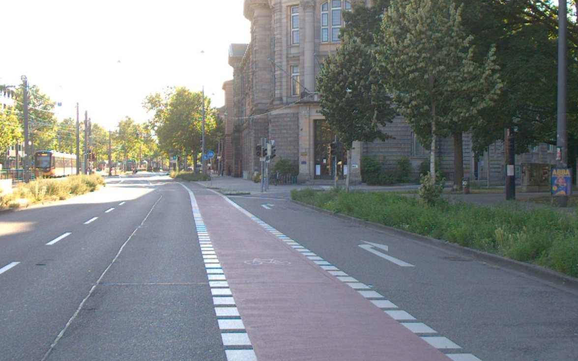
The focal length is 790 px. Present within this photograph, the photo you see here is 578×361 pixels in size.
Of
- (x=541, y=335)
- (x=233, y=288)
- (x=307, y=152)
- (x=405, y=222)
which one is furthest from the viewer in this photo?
(x=307, y=152)

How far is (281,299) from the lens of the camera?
367 inches

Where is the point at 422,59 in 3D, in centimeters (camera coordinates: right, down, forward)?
(386, -336, 2294)

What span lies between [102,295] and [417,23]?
15836mm

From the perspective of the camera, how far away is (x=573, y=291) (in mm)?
10510

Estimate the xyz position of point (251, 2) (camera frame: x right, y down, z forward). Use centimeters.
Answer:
(-374, -1686, 7864)

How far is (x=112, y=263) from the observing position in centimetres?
1266

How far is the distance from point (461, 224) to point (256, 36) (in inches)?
2556

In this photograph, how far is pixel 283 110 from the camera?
72.2 meters

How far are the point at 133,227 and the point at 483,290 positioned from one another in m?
11.5

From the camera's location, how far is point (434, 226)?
723 inches

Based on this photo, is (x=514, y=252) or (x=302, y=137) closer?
(x=514, y=252)

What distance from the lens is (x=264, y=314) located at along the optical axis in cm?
832

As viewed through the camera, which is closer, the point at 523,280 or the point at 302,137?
the point at 523,280

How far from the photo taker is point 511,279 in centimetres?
1164

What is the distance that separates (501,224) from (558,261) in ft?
12.4

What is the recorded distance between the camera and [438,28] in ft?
76.4

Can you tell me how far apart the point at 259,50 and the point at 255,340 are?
73.3 m

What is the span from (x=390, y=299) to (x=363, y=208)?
15.3 m

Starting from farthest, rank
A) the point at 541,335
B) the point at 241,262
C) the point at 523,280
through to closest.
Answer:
1. the point at 241,262
2. the point at 523,280
3. the point at 541,335

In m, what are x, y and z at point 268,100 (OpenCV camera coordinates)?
(-2.02, -7.65, 79.27)

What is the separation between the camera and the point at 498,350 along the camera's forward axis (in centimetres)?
691

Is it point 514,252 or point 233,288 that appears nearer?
point 233,288
